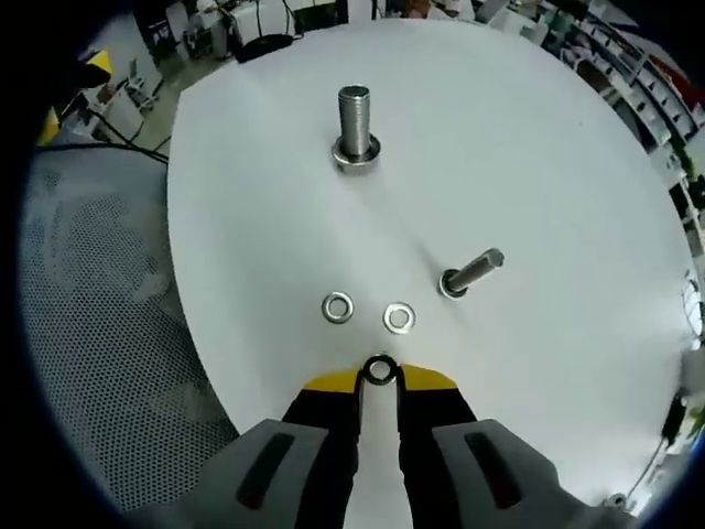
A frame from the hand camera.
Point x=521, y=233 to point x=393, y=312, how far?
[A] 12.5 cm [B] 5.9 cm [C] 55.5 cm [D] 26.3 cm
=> A
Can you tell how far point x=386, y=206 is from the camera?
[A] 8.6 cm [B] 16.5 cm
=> B
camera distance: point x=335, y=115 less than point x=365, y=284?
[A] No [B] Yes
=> A
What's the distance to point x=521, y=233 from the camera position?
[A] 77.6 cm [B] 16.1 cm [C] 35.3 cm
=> B
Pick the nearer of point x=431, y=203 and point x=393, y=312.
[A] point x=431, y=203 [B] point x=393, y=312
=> B
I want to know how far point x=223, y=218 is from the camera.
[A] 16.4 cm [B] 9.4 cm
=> A
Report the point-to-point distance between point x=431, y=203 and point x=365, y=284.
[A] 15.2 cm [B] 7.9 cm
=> B
